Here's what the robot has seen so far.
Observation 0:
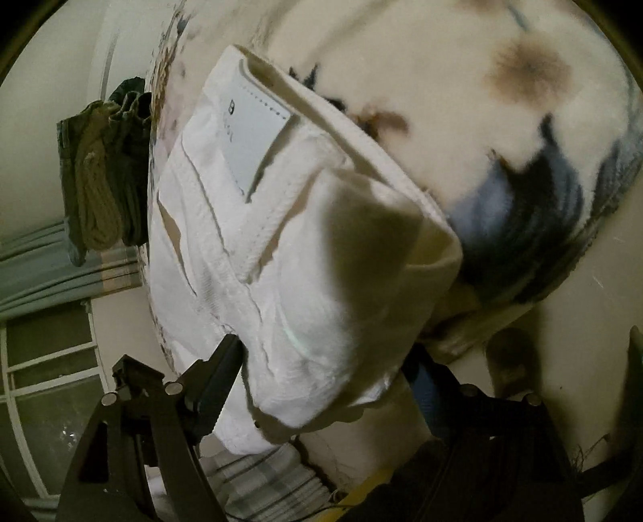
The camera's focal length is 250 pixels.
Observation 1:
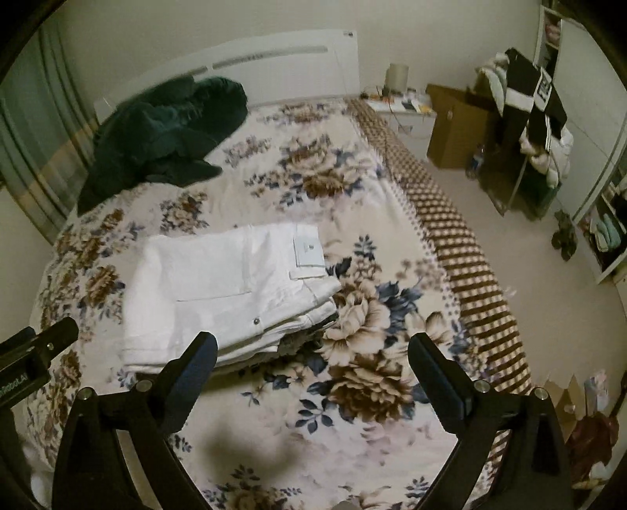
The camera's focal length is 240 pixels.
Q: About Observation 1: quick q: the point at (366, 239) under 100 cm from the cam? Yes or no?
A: yes
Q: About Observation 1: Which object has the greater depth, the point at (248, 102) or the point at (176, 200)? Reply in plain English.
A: Seen from the camera, of the point at (248, 102) and the point at (176, 200) the further one is the point at (248, 102).
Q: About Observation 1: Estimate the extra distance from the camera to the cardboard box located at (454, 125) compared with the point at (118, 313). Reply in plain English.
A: Along the optical axis, the cardboard box located at (454, 125) is offset behind the point at (118, 313) by 73.9 cm.
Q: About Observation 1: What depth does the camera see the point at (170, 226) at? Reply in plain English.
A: Along the camera's viewing axis, the point at (170, 226) is 61.2 cm out.
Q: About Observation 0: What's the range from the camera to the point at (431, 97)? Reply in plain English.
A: Measured from the camera, the point at (431, 97) is 7.2 cm away.
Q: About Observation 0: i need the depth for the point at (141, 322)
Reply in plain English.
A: Judging by eye, the point at (141, 322) is 136.7 cm from the camera.
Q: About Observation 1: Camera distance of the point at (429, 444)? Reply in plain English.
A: From where the picture was taken, the point at (429, 444) is about 29.3 cm away.
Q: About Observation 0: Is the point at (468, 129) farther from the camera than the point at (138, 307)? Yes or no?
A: no
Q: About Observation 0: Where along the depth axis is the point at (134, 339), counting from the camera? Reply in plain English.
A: The camera depth at the point at (134, 339) is 127.9 cm.
